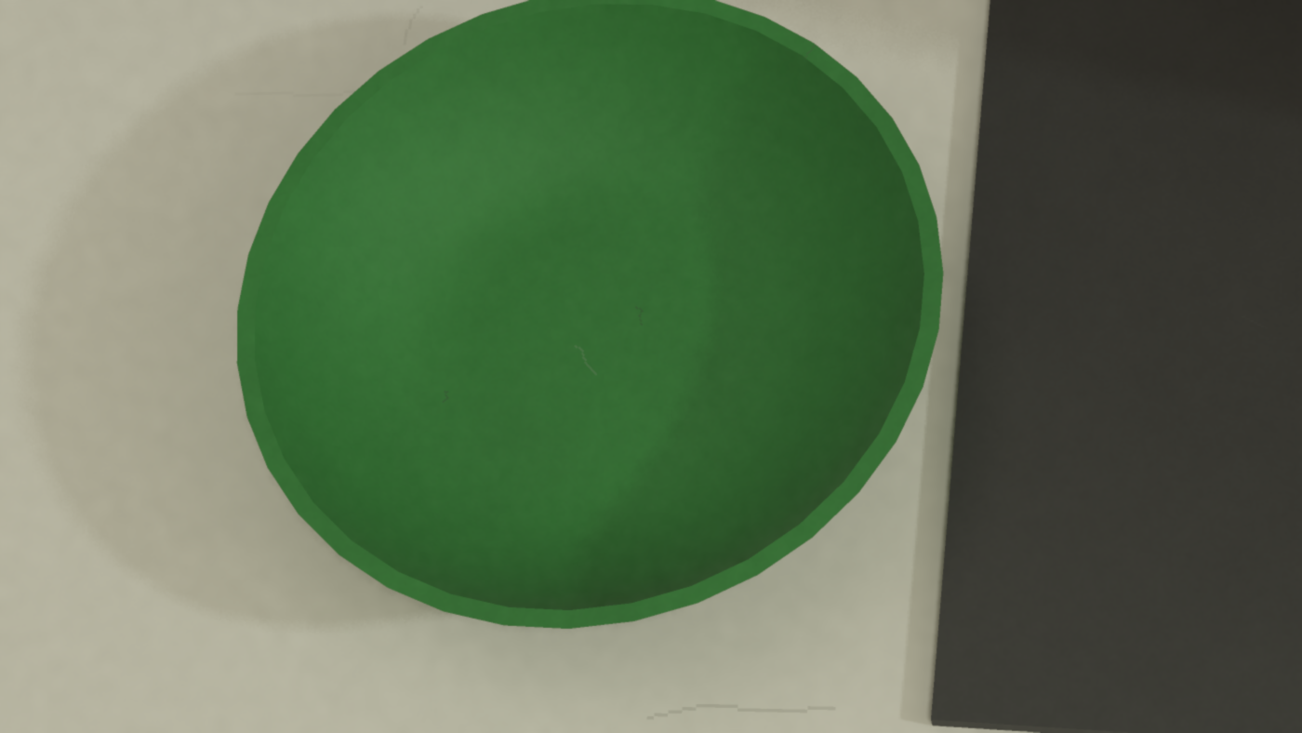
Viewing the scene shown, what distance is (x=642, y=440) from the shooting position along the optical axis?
45.8cm

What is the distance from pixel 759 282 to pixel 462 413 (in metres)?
0.054

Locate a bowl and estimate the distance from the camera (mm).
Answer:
[589, 310], 470 mm

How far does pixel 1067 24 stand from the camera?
48.1cm

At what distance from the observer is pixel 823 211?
46.4 cm

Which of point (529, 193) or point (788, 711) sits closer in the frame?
point (788, 711)

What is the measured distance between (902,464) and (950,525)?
0.048ft

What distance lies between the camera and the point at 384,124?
474 mm

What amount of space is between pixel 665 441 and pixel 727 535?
0.024 meters

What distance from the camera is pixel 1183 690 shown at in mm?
426

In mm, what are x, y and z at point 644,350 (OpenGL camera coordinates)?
(-1, 3, -465)

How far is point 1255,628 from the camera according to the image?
428mm

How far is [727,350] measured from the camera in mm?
463

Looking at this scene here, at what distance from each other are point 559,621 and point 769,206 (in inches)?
3.44

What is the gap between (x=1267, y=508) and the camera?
1.432 ft

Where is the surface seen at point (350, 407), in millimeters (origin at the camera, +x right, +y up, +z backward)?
(-50, -7, -461)

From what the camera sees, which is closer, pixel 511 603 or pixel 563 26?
pixel 511 603
